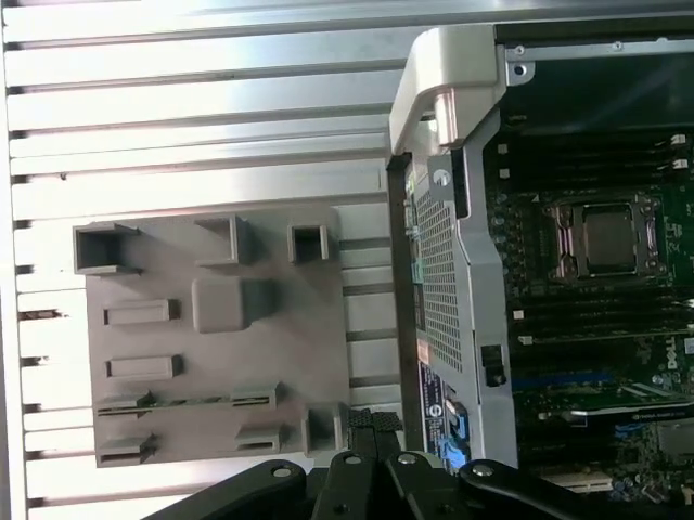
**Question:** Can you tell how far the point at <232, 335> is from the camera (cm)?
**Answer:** About 36.3 cm.

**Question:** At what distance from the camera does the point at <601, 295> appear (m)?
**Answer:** About 0.357 m.

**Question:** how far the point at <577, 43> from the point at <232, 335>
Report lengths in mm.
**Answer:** About 310 mm.

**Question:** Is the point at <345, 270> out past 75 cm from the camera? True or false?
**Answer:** False.

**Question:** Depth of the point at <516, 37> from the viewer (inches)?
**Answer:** About 8.3 in.

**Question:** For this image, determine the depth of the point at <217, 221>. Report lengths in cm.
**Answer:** About 33.5 cm.

